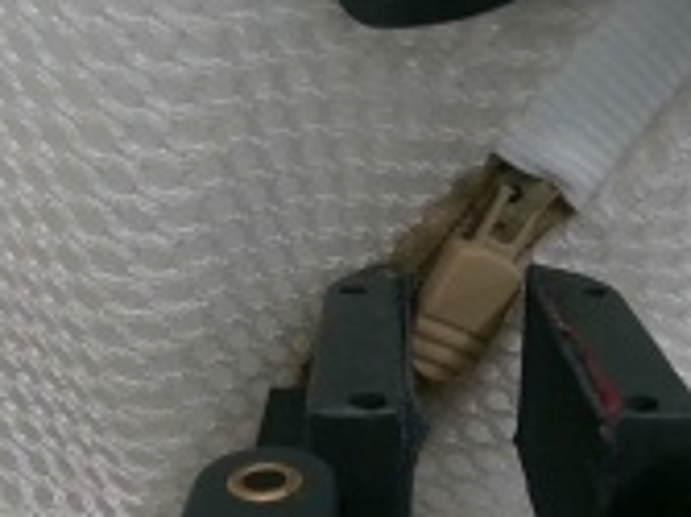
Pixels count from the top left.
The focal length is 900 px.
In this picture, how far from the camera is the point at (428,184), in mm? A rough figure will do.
132 mm
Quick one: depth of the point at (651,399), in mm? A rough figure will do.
75 mm
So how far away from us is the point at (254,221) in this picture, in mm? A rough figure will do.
133 mm
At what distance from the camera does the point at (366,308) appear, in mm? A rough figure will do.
99 mm
